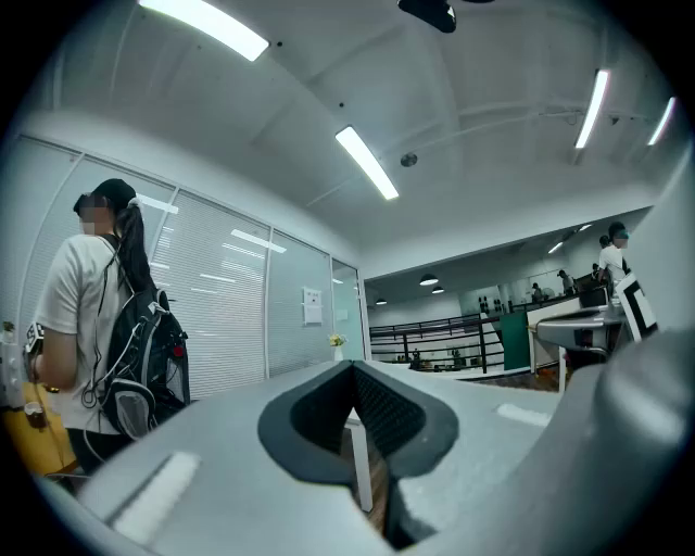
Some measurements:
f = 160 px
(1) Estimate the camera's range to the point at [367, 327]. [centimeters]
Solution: 313.5
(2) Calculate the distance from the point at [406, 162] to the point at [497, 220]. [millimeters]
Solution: 1990
